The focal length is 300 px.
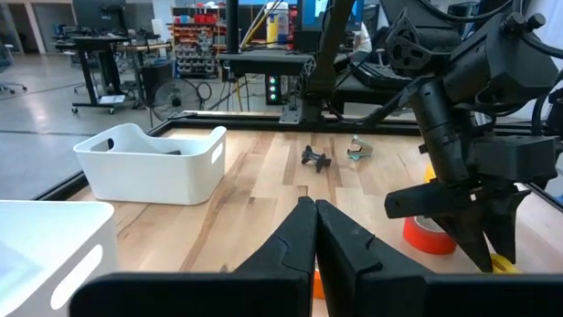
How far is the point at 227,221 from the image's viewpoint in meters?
0.42

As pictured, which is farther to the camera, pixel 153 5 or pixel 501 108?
pixel 153 5

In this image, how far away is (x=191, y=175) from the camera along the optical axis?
16.85 inches

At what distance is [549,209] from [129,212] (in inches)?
25.59

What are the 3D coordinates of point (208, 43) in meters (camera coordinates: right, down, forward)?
(-1.006, -1.596, 4.114)

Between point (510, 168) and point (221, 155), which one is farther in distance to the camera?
point (221, 155)

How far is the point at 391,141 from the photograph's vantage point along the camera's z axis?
0.72m

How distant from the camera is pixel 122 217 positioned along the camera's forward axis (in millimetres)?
423

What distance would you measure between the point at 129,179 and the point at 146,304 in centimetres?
45.6

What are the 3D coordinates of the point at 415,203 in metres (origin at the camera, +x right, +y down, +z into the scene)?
(0.140, 0.047, 0.304)

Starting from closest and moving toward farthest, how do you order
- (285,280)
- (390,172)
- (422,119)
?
(285,280) → (422,119) → (390,172)

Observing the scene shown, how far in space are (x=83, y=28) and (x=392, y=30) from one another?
416.6 centimetres

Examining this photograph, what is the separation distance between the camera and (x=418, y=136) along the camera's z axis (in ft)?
2.50

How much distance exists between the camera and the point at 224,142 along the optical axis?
52.1 centimetres

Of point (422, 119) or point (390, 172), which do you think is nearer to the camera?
point (422, 119)

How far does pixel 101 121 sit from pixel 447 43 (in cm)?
371.9

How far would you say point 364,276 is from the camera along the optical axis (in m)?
0.06

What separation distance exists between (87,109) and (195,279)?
14.413ft

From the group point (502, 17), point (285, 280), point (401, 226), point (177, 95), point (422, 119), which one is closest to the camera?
point (285, 280)

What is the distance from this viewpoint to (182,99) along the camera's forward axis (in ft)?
11.81

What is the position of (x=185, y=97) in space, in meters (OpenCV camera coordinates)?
(-1.166, -0.748, 3.636)

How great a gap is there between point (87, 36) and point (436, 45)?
13.872ft

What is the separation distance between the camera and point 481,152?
27.0 cm
